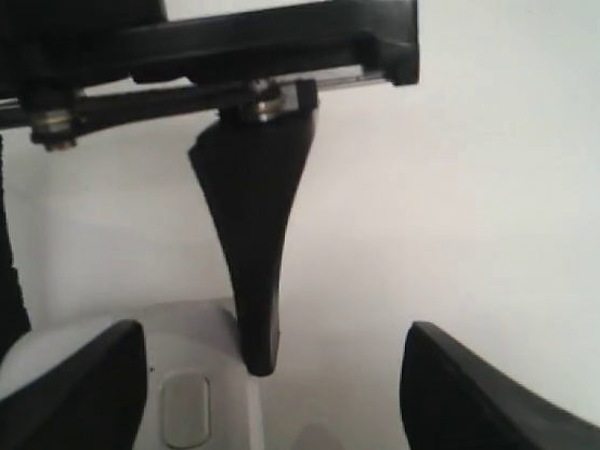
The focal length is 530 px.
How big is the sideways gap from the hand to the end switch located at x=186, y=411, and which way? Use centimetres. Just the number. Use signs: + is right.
-2.2
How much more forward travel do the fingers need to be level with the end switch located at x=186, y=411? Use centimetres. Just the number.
1.2
